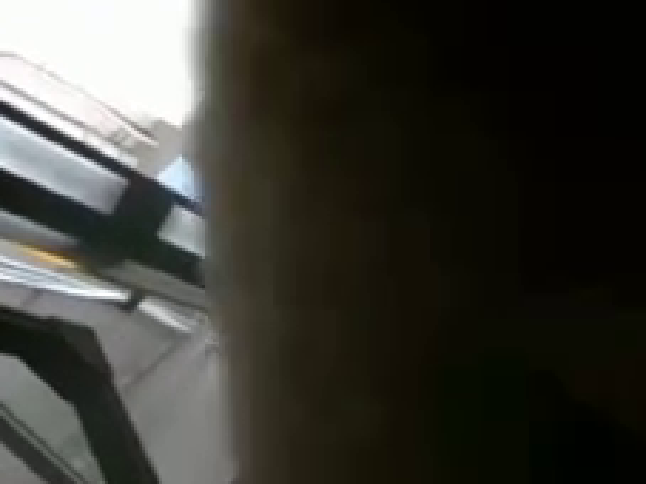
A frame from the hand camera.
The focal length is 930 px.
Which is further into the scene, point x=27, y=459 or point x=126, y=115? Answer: Point x=126, y=115
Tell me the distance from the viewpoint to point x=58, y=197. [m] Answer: 1.38 m
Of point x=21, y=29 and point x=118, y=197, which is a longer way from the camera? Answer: Point x=21, y=29
